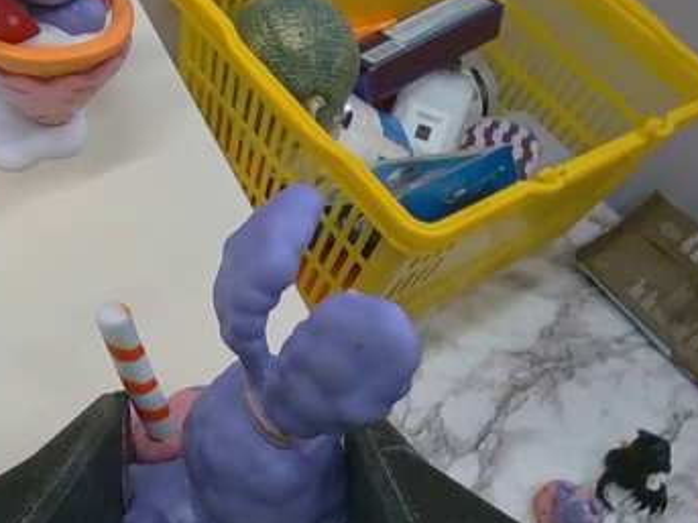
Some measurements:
closer to viewer pixel (696, 198) vs the pink doughnut near (267, 465): pink doughnut near (267, 465)
pixel (605, 171) depth (meters): 0.763
pixel (149, 90) camera range (meters): 0.248
farther from viewpoint pixel (440, 139) vs pixel (664, 121): pixel (440, 139)
depth at pixel (131, 74) (meters): 0.249
